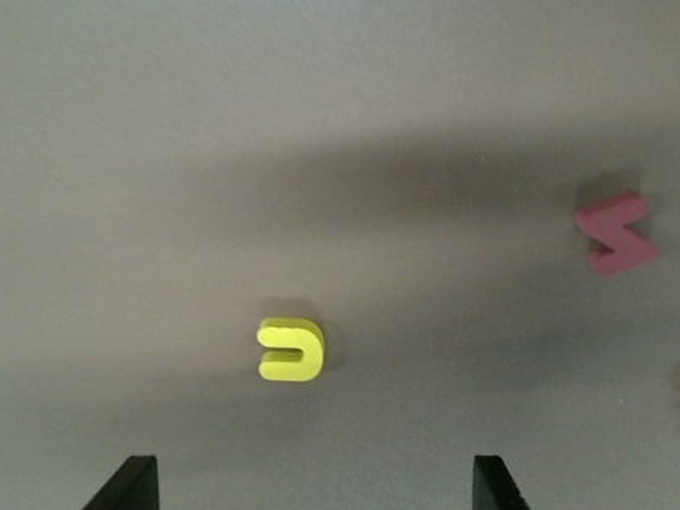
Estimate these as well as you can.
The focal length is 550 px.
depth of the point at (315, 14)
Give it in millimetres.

about 170 millimetres

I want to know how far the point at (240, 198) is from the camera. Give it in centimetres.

about 19.2 centimetres

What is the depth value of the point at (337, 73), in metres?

about 0.175 metres

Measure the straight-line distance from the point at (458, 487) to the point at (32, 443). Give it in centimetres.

about 18.1 centimetres

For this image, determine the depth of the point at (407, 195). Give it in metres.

about 0.188 metres

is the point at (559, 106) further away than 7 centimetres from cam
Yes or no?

yes

